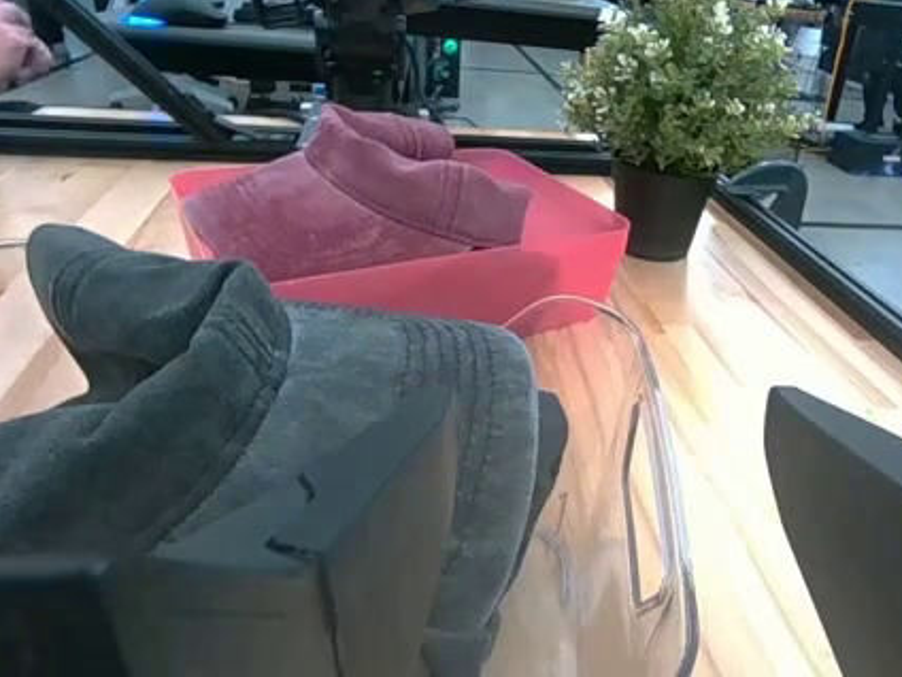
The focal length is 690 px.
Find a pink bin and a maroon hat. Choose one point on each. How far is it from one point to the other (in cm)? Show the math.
Pink bin: pixel (481, 284), depth ≈ 40.1 cm
Maroon hat: pixel (349, 207), depth ≈ 39.1 cm
Gap across the image ≈ 8.6 cm
Depth gap = 40.1 - 39.1 = 1.0 cm
Total distance = √(gap across the image² + depth gap²) = √(8.6² + 1.0²) = 8.7 cm
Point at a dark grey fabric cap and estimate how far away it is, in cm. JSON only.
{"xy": [241, 380], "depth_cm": 18.0}
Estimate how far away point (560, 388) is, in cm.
40.1
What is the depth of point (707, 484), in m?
0.34
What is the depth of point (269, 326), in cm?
20.0
